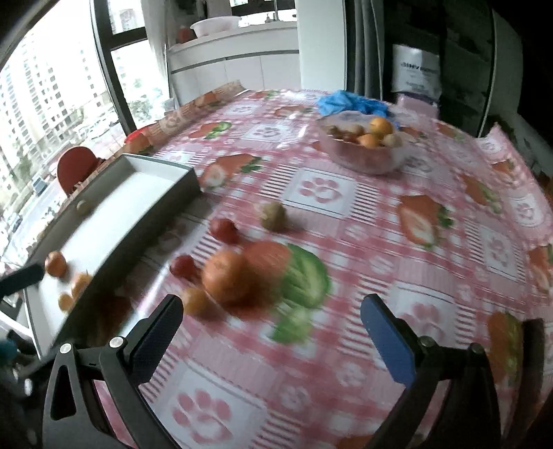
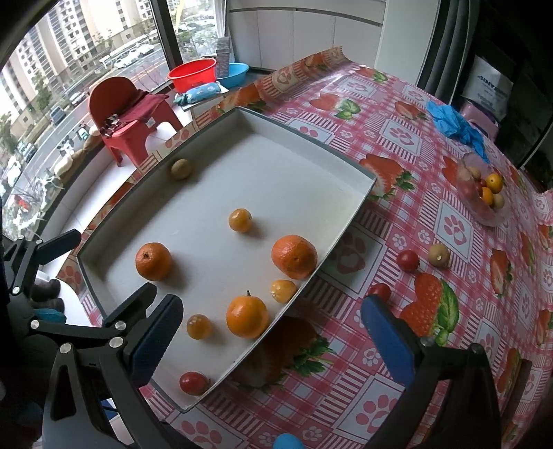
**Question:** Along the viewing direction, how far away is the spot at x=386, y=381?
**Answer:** 14.9 centimetres

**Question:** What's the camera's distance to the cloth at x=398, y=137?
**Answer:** 28.1 centimetres

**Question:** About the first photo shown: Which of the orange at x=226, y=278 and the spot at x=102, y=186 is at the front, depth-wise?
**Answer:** the orange at x=226, y=278

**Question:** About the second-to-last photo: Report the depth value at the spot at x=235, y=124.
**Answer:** 38.0 centimetres

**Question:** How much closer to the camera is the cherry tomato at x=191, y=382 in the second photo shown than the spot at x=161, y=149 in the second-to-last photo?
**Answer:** 21.9 centimetres

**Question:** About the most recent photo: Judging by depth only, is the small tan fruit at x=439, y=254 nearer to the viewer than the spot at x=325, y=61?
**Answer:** yes

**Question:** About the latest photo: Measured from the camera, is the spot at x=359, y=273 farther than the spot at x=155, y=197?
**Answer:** no

